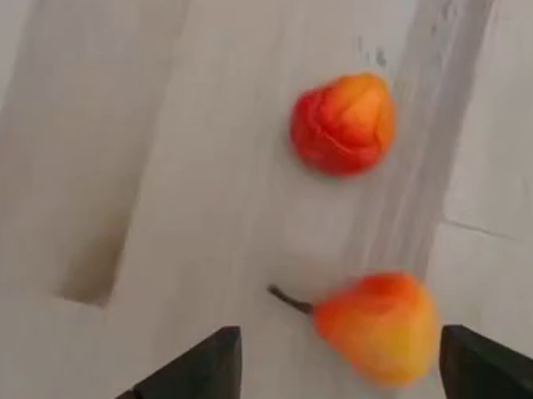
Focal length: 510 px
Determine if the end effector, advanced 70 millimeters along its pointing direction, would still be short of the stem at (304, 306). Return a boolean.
False
